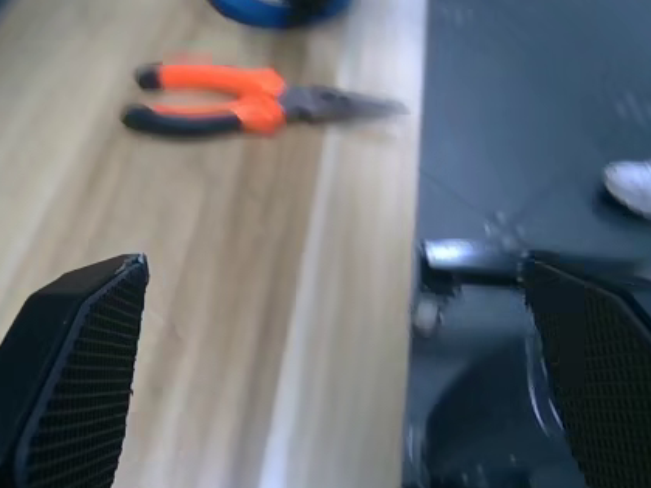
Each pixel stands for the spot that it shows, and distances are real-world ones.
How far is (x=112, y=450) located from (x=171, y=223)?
233mm

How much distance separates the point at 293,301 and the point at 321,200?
0.063 meters

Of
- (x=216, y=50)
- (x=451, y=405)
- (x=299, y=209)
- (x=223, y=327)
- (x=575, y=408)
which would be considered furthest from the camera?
(x=451, y=405)

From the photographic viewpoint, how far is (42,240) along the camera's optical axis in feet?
0.967

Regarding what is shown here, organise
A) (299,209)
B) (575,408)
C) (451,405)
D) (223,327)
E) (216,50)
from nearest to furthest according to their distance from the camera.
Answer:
(575,408), (223,327), (299,209), (216,50), (451,405)

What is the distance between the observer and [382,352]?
27.4 centimetres

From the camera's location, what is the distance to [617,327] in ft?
0.255

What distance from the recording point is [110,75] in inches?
14.64

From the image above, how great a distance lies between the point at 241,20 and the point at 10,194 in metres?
0.196

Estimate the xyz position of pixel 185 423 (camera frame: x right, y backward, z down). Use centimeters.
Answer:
(-5.7, -24.9, 7.3)

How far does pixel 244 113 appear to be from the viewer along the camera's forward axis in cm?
34.3

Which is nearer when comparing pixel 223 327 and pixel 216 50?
pixel 223 327

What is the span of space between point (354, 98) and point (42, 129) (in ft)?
0.593

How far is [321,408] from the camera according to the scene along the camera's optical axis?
0.845 ft

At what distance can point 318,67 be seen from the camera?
15.32 inches

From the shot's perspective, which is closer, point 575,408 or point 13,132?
point 575,408

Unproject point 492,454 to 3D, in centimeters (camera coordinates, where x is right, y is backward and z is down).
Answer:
(11.7, -44.6, 14.9)

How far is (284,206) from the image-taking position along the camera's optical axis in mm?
319

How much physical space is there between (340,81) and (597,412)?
0.325m

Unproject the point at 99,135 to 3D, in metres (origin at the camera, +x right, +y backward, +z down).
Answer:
(-0.129, -0.340, -0.062)

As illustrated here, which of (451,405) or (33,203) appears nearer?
(33,203)

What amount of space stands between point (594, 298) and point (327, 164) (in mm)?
262

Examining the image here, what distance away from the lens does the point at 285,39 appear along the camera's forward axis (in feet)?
1.326
